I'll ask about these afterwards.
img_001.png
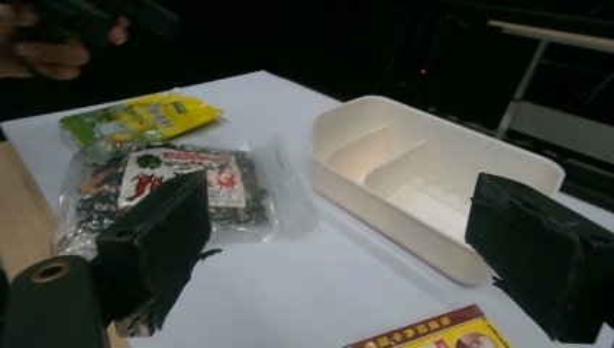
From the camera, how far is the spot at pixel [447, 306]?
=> Depth: 27.4 cm.
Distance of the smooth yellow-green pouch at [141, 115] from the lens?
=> Depth: 47.4 cm.
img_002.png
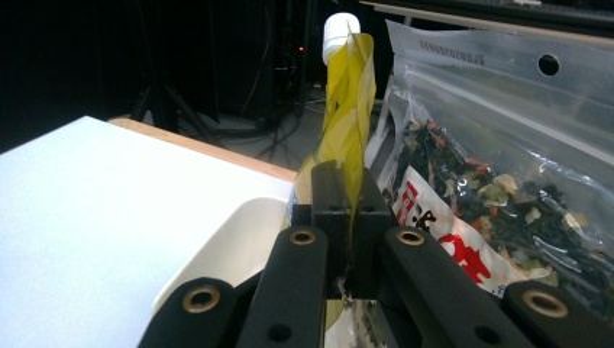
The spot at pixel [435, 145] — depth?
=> The camera is 16.2 cm from the spot at pixel [435, 145].
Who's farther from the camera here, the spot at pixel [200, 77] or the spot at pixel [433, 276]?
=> The spot at pixel [200, 77] is more distant.
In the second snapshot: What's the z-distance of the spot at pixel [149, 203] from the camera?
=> Roughly 37.5 cm.
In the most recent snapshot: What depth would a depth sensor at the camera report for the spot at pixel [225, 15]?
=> It's about 127.4 cm away.
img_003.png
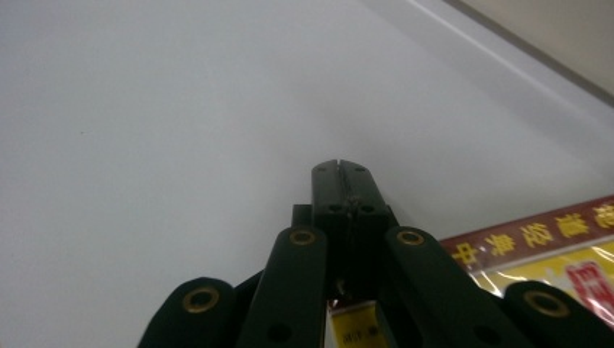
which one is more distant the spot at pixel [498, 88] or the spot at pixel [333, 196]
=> The spot at pixel [498, 88], by depth.
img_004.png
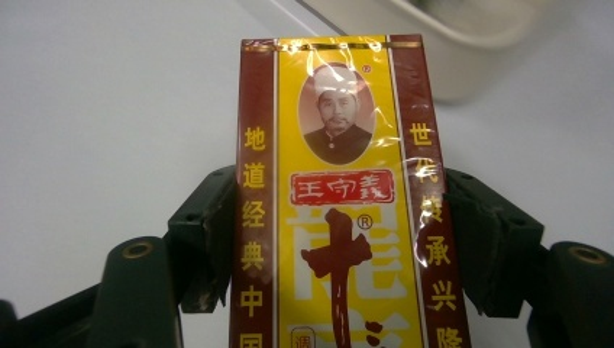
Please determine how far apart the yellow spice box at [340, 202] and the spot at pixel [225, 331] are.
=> Approximately 8.6 cm.
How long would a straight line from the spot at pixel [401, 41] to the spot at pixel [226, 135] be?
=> Around 11.3 cm, point to point.
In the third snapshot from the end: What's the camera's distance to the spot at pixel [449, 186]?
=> Looks like 14.7 cm.
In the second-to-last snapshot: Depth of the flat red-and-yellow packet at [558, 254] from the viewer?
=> The flat red-and-yellow packet at [558, 254] sits about 8.7 cm away.
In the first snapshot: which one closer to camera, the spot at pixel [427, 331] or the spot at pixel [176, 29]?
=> The nearer one is the spot at pixel [427, 331].
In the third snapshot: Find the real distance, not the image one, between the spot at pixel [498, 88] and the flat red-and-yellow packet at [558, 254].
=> Roughly 7.9 cm.
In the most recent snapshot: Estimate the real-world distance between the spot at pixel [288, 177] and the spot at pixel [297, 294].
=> Approximately 2.8 cm.
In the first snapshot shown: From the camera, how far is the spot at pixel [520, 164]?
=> Close to 33.6 cm.
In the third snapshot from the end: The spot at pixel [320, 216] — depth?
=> 8.0 cm or so.
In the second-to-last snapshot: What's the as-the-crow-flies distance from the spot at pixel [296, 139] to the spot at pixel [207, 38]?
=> They're about 7.8 cm apart.
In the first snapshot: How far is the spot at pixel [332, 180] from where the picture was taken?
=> Maybe 35.5 cm.
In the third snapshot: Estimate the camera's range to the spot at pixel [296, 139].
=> 13.5 cm or so.
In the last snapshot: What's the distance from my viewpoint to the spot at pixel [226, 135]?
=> Roughly 17.4 cm.
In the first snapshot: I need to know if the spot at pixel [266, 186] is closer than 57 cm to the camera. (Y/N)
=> Y
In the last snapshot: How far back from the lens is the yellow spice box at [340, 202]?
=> That's 7.8 cm.
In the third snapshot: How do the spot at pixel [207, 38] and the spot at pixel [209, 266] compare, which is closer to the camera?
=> The spot at pixel [209, 266].
